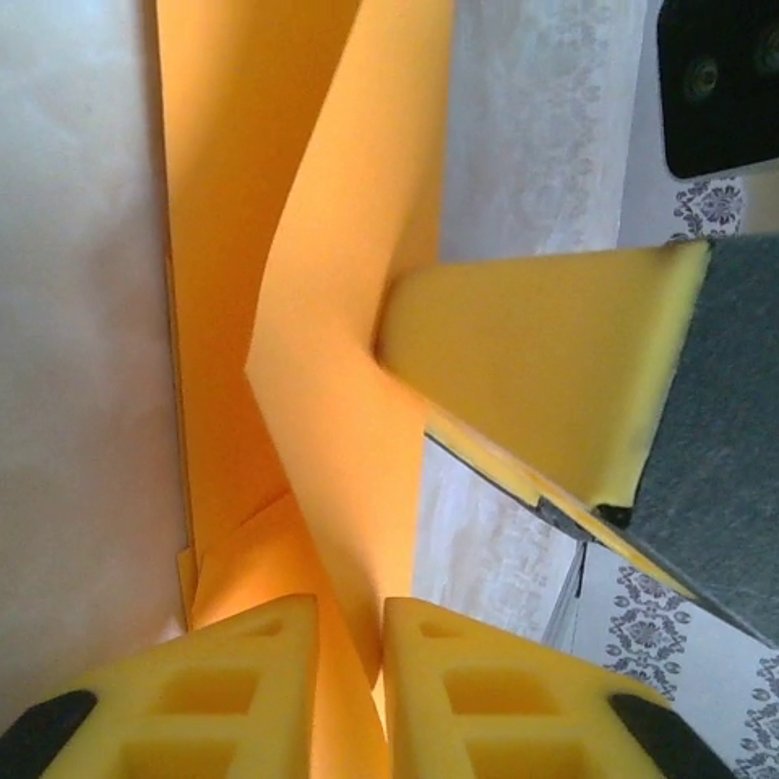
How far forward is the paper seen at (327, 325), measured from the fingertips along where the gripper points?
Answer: 1.8 cm along the approach axis.
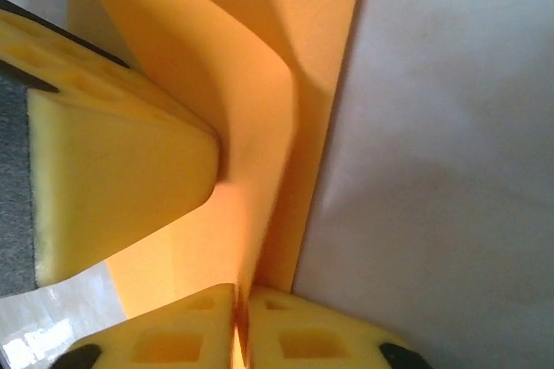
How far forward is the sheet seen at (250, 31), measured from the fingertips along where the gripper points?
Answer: 0.7 cm along the approach axis.
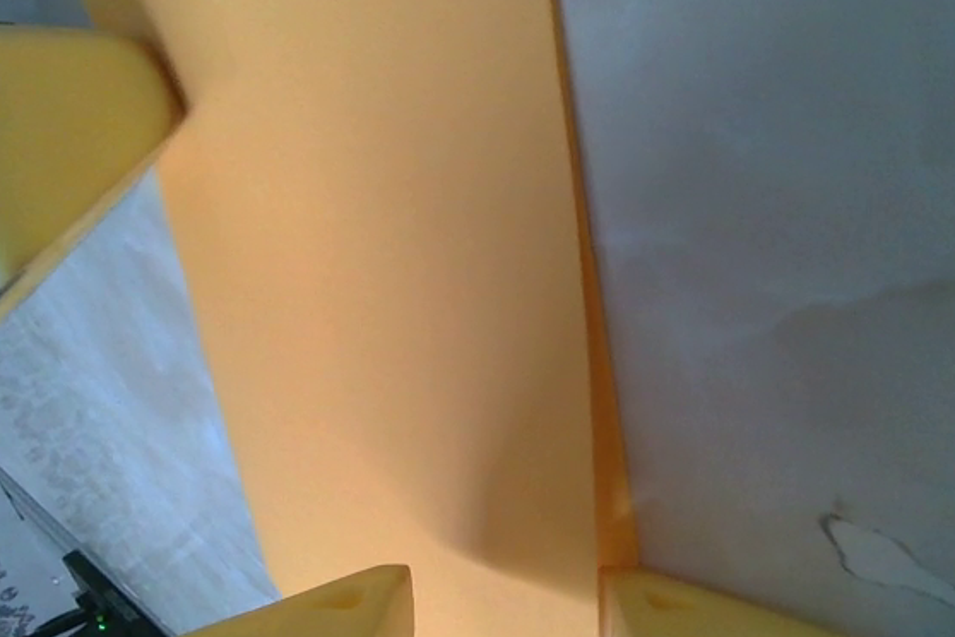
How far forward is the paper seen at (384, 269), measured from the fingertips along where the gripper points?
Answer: 2.3 cm along the approach axis.
